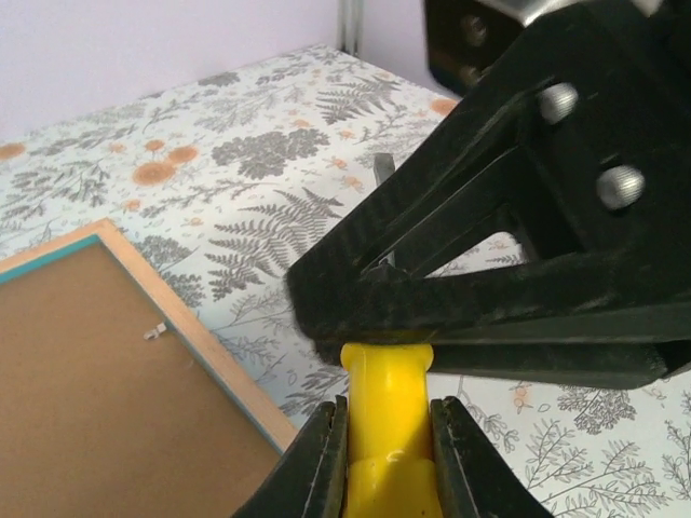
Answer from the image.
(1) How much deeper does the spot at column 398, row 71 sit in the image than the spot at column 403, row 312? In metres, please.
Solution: 0.637
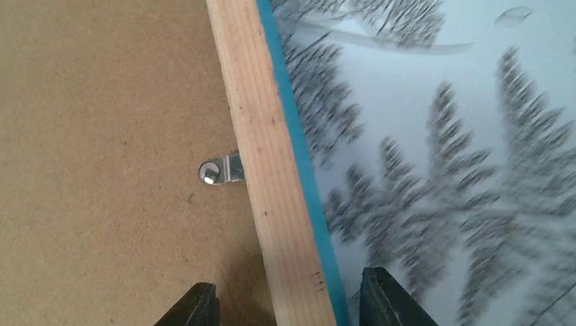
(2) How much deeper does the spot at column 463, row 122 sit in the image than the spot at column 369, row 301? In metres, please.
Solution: 0.022
